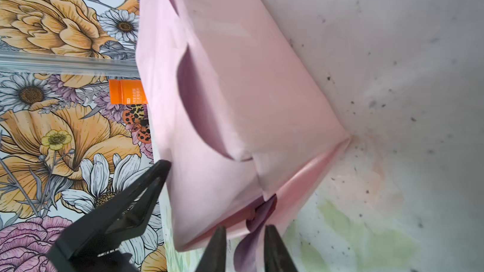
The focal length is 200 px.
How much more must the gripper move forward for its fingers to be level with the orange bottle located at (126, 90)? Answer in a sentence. Moving straight along its axis, the tool tip reaches the level of the orange bottle located at (126, 90) after 35.7 centimeters.
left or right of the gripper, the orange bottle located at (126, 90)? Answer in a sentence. In this image, the orange bottle located at (126, 90) sits on the gripper's left.
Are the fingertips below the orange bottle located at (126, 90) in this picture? Yes.
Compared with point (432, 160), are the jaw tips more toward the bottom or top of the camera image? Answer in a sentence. The jaw tips are nearer the bottom of the camera image than point (432, 160).
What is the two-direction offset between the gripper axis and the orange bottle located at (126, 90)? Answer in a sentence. To center the orange bottle located at (126, 90) on the tool axis, the gripper moves 25.2 centimeters to the left and 4.9 centimeters down.
